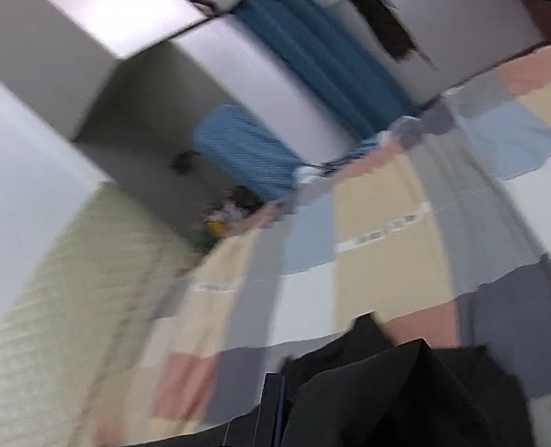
I want to know how far the surface at (397, 151) is from the camera. Roughly is fine. -> 0.8 metres
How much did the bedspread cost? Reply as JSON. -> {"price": null, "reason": "can't tell from the photo"}
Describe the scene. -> A tilted, partly blurry view shows a bed with a patchwork cover in beige, grey, pale blue, white and reddish-brown. Black gripper parts fill the bottom edge, and blue fabric is visible near a pale wall in the background.
Can you tell how far the point at (318, 57) is from the camera? Roughly is fine. -> 2.0 metres
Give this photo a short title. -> Tilted View Over a Patchwork Bed
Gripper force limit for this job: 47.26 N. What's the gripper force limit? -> 47.26 N
